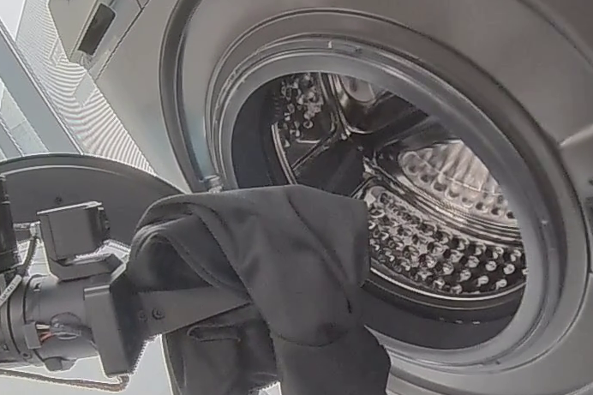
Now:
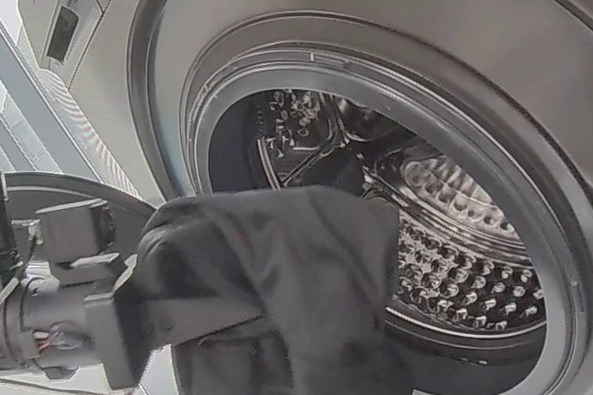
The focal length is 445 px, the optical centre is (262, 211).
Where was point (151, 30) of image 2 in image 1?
[183, 27]
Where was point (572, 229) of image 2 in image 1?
[541, 178]
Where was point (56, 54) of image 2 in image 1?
[88, 48]
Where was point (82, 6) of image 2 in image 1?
[121, 4]
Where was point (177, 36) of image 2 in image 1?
[207, 31]
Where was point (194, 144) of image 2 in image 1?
[219, 126]
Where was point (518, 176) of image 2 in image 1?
[495, 136]
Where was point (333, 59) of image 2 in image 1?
[346, 46]
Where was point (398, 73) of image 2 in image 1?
[398, 56]
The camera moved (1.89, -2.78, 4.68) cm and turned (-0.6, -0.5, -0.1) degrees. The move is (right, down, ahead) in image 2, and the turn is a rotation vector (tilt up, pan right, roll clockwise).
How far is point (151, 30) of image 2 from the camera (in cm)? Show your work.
Same point in image 1: (183, 27)
Lens distortion: too large to triangulate
Depth by eye ≈ 29.5 cm
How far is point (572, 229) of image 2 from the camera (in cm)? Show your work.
Same point in image 1: (541, 178)
Lens distortion: too large to triangulate
Depth by eye ≈ 17.1 cm
